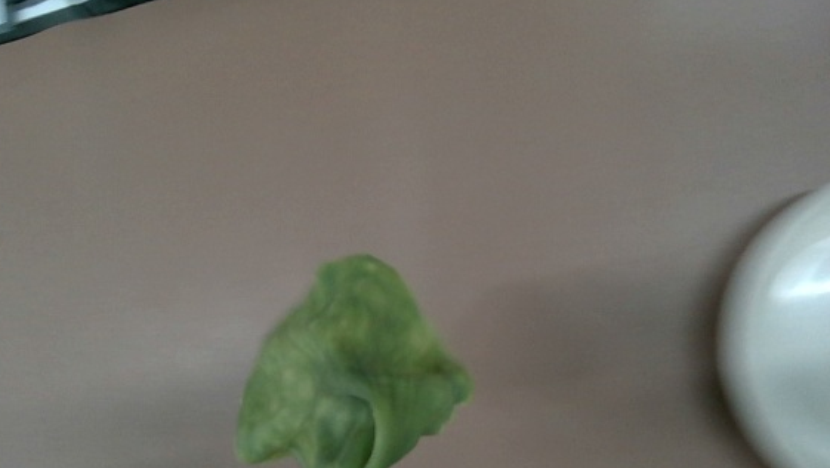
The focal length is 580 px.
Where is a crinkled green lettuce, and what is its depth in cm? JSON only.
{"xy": [351, 382], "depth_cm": 17.5}
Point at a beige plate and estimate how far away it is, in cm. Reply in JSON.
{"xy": [795, 366], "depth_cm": 32.7}
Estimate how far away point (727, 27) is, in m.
0.347
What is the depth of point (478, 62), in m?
0.372
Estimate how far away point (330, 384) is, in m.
0.175
